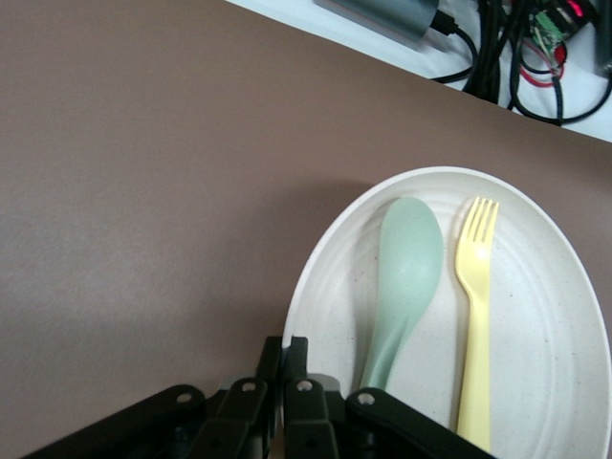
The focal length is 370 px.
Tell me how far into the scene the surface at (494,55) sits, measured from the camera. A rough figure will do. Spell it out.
Two hundred eighty-two millimetres
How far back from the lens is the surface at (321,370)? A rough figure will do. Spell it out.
One hundred seventy-eight millimetres
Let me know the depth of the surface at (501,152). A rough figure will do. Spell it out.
Two hundred eighty-two millimetres
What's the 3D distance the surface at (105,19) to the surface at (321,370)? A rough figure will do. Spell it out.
Two hundred fifty-four millimetres
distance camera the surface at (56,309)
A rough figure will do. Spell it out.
Two hundred two millimetres
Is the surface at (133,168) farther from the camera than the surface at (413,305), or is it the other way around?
The surface at (133,168)
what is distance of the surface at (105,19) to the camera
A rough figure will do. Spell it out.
Two hundred thirty-eight millimetres
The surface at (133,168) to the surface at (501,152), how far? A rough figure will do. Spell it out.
Two hundred sixty-two millimetres
